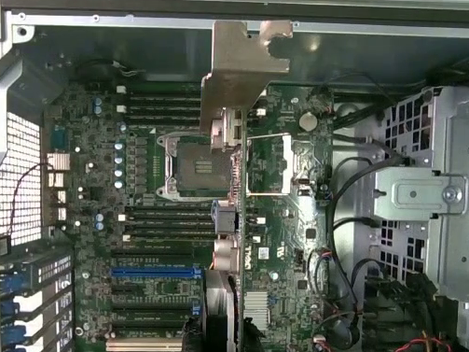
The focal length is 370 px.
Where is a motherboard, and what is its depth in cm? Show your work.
Position in the image: (141, 191)
Edge pixels: (59, 226), (324, 218)
Apparent size = sqrt((324 - 59)^2 + (226 - 218)^2) = 265 px
Actual size: about 29.0 cm
Distance = focal length * actual size / apparent size = 370 * 29.0 / 265 = 40.5 cm
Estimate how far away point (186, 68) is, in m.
0.360
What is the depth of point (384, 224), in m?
0.412
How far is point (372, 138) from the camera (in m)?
0.419
